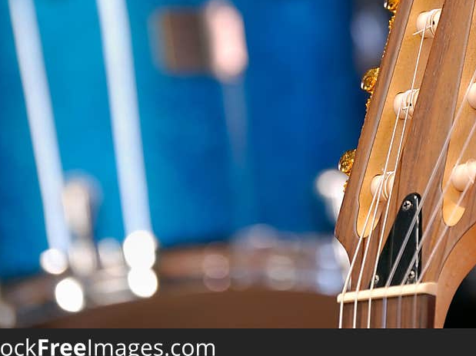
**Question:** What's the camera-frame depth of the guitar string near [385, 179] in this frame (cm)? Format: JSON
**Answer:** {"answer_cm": 67.0}

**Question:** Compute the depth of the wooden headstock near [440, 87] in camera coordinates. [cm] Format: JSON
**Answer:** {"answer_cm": 65.7}

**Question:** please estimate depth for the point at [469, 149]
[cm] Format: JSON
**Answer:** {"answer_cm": 63.7}

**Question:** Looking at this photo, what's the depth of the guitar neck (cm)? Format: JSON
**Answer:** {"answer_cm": 63.0}

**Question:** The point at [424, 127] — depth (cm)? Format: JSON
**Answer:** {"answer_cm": 65.7}

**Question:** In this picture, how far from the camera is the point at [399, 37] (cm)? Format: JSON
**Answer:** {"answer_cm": 69.8}

